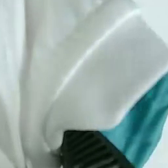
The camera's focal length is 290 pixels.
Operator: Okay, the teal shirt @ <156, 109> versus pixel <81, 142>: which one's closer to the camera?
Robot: pixel <81, 142>
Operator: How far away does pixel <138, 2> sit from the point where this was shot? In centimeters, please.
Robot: approx. 33.4 centimeters
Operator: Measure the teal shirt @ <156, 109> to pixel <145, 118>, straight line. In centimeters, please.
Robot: approx. 1.6 centimeters
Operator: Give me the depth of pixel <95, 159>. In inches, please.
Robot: approx. 4.2 inches
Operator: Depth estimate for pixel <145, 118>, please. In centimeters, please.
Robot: approx. 31.0 centimeters
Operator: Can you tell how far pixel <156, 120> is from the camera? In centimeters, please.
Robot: approx. 31.6 centimeters
